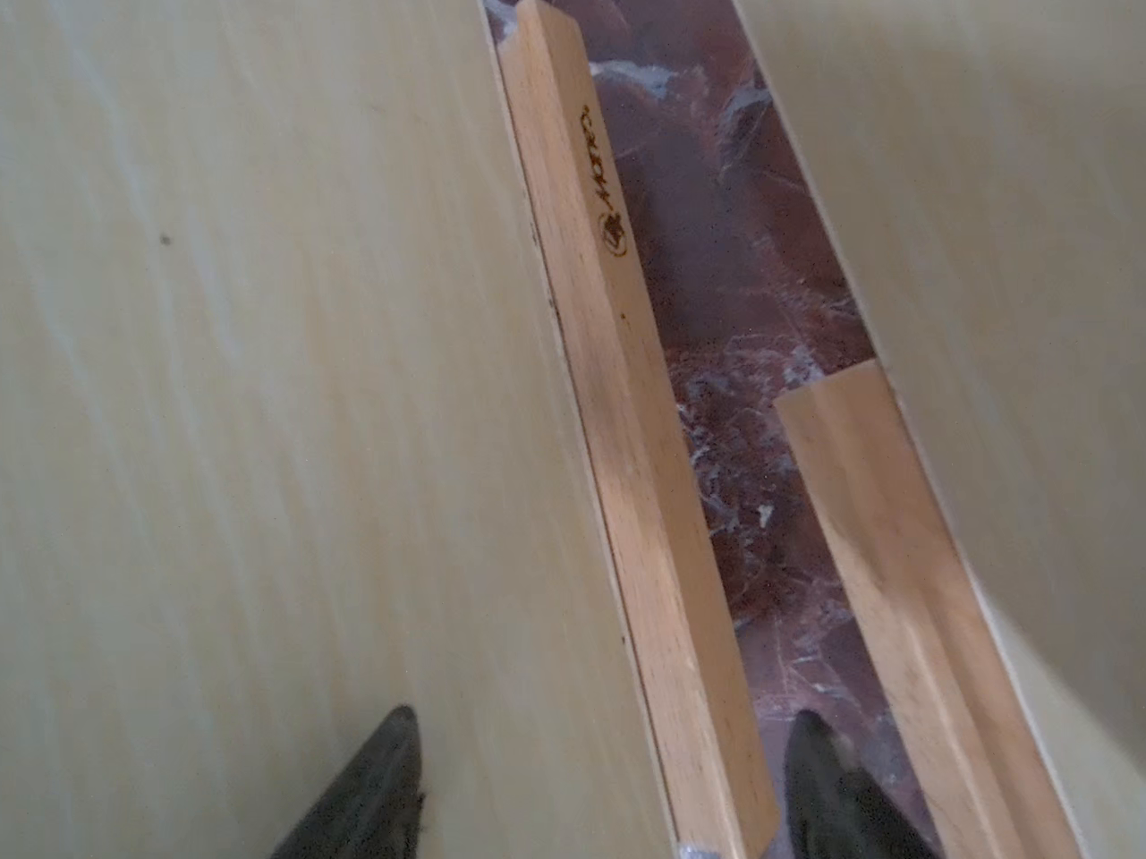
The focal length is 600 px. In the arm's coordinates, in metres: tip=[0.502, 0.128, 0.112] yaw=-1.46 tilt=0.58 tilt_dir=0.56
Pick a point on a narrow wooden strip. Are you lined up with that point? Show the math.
Narrow wooden strip: at (656, 526)
Where the gripper would land: (650, 649)
Error right in the image ≈ 0.002 m
Error up in the image ≈ 0.025 m
Image right, in the arm's axes = (cos(yaw), sin(yaw)) = (cos(-1.46), sin(-1.46)) = (0.111, -0.994)
Image up, in the arm's axes = (-sin(yaw), cos(yaw)) = (0.994, 0.111)
Move = error right * image right + error up * image up = 0.002 * (0.111, -0.994) + 0.025 * (0.994, 0.111) = (0.025, 0.001) m
New position = tip + move = (0.502, 0.128) + (0.025, 0.001) = (0.527, 0.129) m
Length of the move = sqrt(0.025^2 + 0.001^2) = 0.025 m
Lined up (within 0.02 m)? 0.025 >= 0.02, so no
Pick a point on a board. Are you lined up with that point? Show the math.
Board: at (179, 500)
Where the gripper would land: (650, 649)
Error right in the image ≈ -0.051 m
Error up in the image ≈ 0.035 m
Image right, in the arm's axes = (cos(yaw), sin(yaw)) = (cos(-1.46), sin(-1.46)) = (0.111, -0.994)
Image up, in the arm's axes = (-sin(yaw), cos(yaw)) = (0.994, 0.111)
Move = error right * image right + error up * image up = -0.051 * (0.111, -0.994) + 0.035 * (0.994, 0.111) = (0.029, 0.055) m
New position = tip + move = (0.502, 0.128) + (0.029, 0.055) = (0.531, 0.183) m
Length of the move = sqrt(0.029^2 + 0.055^2) = 0.062 m
Lined up (within 0.02 m)? 0.062 >= 0.02, so no
